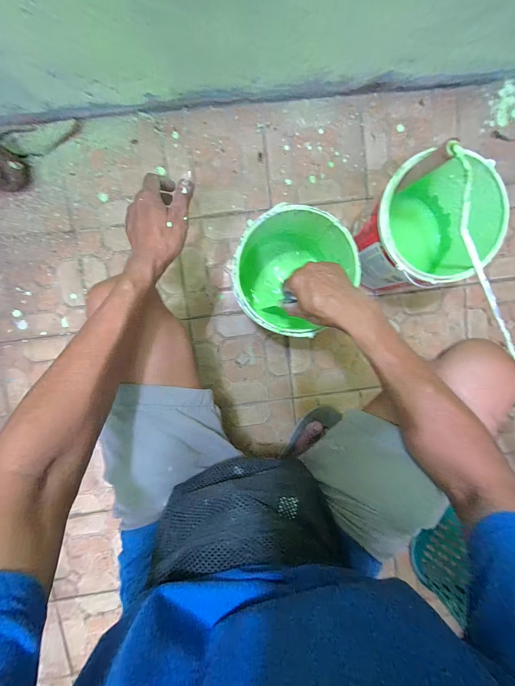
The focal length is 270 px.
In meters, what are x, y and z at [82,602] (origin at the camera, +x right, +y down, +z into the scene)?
(-0.419, 0.621, 0.645)

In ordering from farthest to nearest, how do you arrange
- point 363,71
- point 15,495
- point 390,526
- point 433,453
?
1. point 363,71
2. point 390,526
3. point 433,453
4. point 15,495

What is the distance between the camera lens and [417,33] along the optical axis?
0.443 meters

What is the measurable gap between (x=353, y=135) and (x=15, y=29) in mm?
550

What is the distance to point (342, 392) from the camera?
1.932 feet

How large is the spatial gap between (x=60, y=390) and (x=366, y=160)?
654 mm

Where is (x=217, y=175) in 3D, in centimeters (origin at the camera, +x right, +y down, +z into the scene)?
(-8.0, -33.6, 54.0)

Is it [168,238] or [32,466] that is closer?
[32,466]

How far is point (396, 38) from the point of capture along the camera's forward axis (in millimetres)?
443

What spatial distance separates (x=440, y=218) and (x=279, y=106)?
1.239 ft

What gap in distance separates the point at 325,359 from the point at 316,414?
0.400 feet

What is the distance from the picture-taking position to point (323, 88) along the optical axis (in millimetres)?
510

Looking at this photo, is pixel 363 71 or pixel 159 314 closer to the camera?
pixel 159 314

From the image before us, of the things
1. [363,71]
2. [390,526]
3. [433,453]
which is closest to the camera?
[433,453]

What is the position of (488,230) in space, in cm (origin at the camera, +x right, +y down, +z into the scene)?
(34.6, -16.9, 40.3)

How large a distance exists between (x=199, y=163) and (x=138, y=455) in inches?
21.13

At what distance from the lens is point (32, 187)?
1.716ft

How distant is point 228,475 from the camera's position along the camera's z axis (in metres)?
0.339

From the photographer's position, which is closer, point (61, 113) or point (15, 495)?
point (15, 495)

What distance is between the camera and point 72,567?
2.024 feet

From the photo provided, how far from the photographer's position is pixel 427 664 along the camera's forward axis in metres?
0.227

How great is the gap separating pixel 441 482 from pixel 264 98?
68.6 centimetres

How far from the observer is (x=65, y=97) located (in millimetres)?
471
